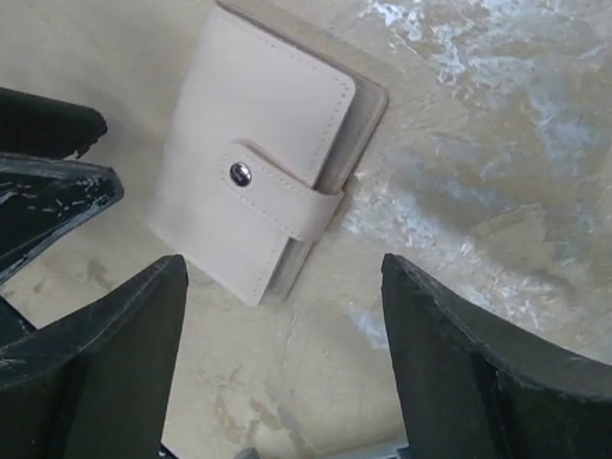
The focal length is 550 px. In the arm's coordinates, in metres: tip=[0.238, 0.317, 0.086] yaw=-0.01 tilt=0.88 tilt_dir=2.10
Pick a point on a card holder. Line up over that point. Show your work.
Card holder: pixel (272, 125)
Where the gripper would land: (377, 225)
Offset right in the image ≈ -0.033 m
Offset up in the image ≈ 0.038 m
Image right, in the arm's axes = (cos(yaw), sin(yaw)) = (cos(-0.01), sin(-0.01)) = (1.000, -0.010)
Image up, in the arm's axes = (-sin(yaw), cos(yaw)) = (0.010, 1.000)
Move = offset right × image right + offset up × image up = -0.033 × (1.000, -0.010) + 0.038 × (0.010, 1.000) = (-0.033, 0.038) m
New position = tip + move = (0.238, 0.317) + (-0.033, 0.038) = (0.205, 0.355) m
Length of the move = √((-0.033)² + 0.038²) = 0.050 m
Lined up already (within 0.02 m)? 0.050 ≥ 0.02, so no
